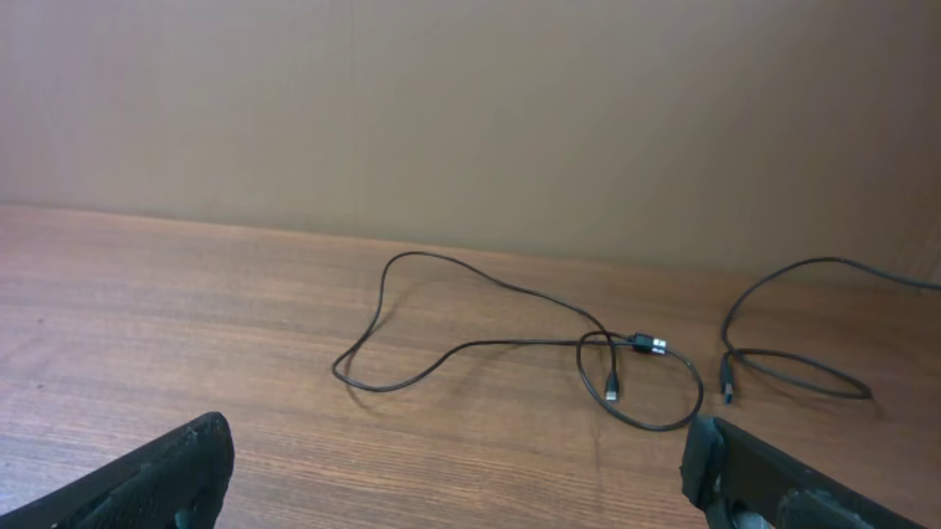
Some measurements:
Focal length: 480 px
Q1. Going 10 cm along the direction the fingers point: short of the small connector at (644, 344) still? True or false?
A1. true

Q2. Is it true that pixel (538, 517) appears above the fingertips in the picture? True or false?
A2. False.

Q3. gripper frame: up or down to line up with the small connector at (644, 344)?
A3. In the tool frame, pointing straight at the small connector at (644, 344) requires the gripper to move down.

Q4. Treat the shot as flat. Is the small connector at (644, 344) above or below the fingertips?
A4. In the shot, the small connector at (644, 344) is above the fingertips.

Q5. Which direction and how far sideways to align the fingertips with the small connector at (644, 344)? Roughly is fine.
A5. In the left-right direction, the small connector at (644, 344) is displaced from the claw by 17 cm right.

